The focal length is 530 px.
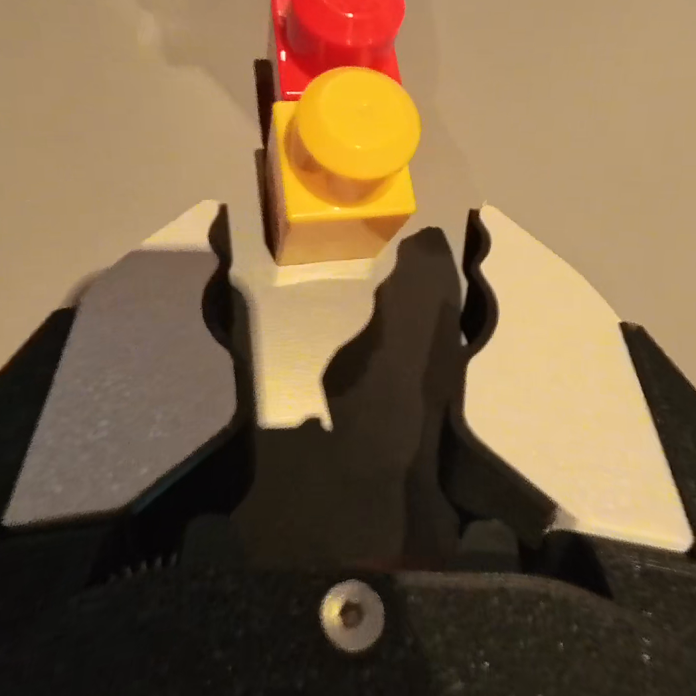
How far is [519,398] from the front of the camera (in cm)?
7.7

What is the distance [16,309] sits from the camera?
14.0 centimetres

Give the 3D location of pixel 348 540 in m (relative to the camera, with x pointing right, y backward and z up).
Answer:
(0.000, -0.150, -0.047)

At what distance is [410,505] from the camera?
0.154 meters

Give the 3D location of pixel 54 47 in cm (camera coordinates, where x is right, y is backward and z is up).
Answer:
(-9.0, -14.8, 9.2)

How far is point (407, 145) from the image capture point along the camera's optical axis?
0.106 m

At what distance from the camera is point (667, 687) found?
5.1cm

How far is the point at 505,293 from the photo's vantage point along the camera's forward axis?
0.093 metres

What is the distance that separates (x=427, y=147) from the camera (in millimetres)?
169

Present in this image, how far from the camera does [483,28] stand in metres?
0.179

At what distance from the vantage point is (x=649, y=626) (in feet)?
0.178

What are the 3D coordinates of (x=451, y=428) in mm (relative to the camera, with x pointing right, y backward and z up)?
(14, -76, -10)

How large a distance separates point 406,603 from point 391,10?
0.376ft
